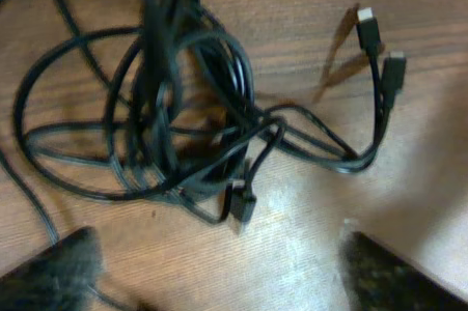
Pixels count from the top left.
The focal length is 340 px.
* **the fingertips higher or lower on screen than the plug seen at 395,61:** Lower
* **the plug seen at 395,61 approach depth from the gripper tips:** 5 in
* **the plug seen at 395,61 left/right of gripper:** Right
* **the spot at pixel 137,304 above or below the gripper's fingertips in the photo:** Below
